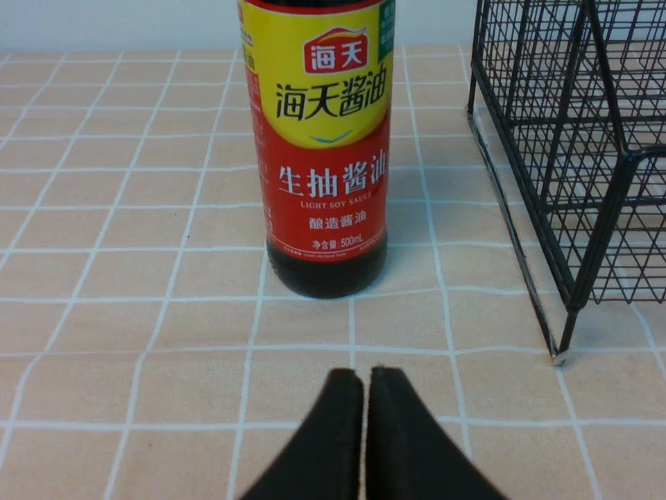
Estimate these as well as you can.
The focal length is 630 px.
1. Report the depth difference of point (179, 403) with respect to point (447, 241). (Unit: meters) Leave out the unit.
-0.081
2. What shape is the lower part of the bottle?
Round, like a cylinder
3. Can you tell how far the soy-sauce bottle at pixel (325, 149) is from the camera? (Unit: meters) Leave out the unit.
0.260
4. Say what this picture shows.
A gripper is pointed toward a soy sauce bottle standing on a tan surface with pale grid lines, with a black wire mesh object off to the right.
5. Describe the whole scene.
A bottle with a red and yellow label stands on a tan surface marked with a grid of pale lines. To the right is part of a black wire mesh basket or rack. The dark tips of a gripper reach in from the bottom of the view.
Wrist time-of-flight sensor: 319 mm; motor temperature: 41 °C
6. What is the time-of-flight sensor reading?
319 mm
